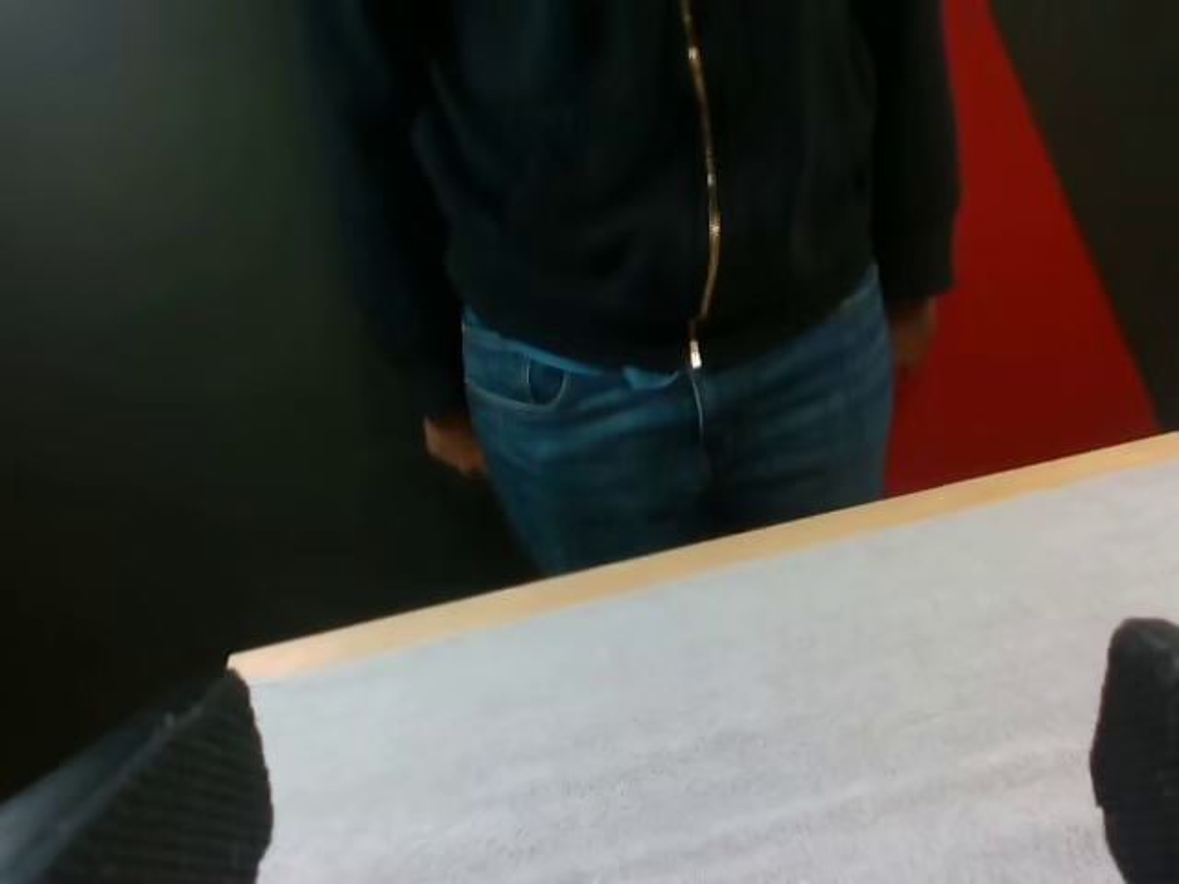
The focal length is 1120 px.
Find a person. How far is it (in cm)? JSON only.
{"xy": [682, 277], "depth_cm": 81.0}
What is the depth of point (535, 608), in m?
0.82
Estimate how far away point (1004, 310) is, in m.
1.14
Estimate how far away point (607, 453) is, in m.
0.88
